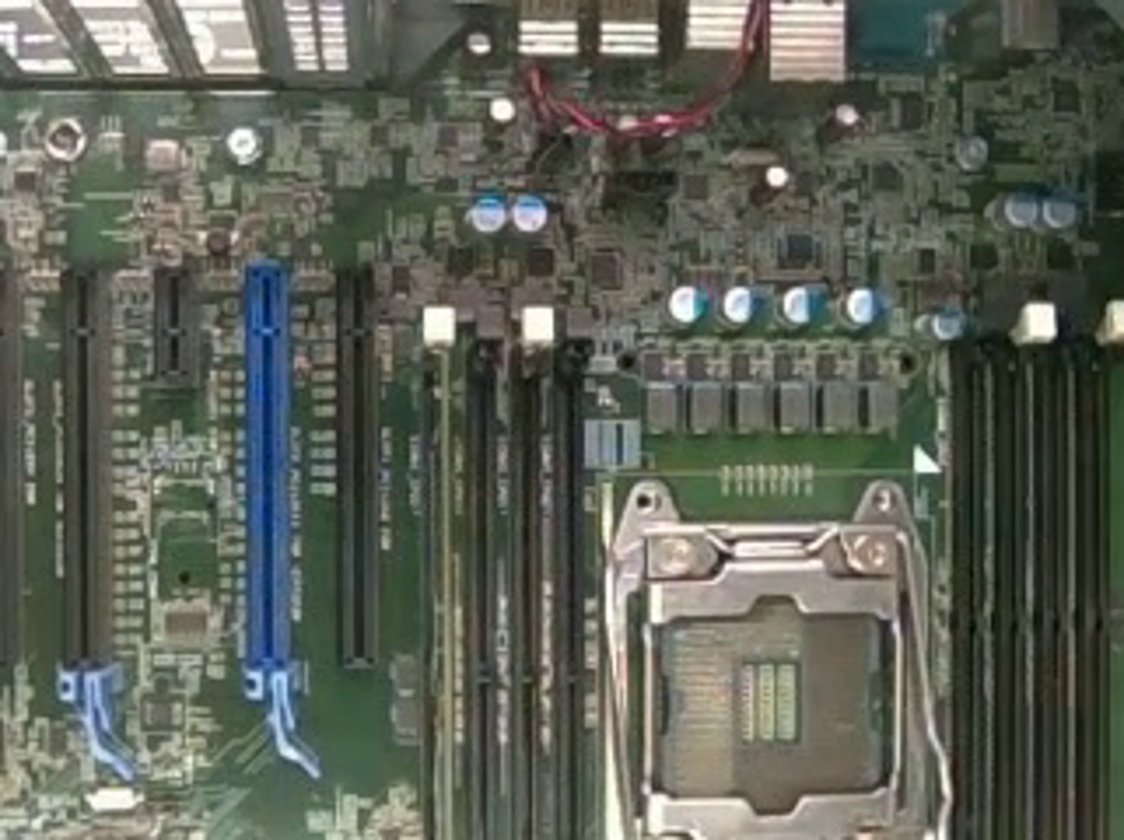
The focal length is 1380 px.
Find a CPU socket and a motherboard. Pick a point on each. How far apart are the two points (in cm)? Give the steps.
CPU socket: at (772, 726), depth ≈ 32.4 cm
Motherboard: at (369, 526), depth ≈ 32.1 cm
Gap in the image plane ≈ 10.6 cm
Depth gap = 32.4 - 32.1 = 0.3 cm
Total distance = √(gap in the image plane² + depth gap²) = √(10.6² + 0.3²) = 10.6 cm
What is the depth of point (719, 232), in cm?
32.6
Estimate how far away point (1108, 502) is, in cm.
32.8
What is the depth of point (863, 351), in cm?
32.7
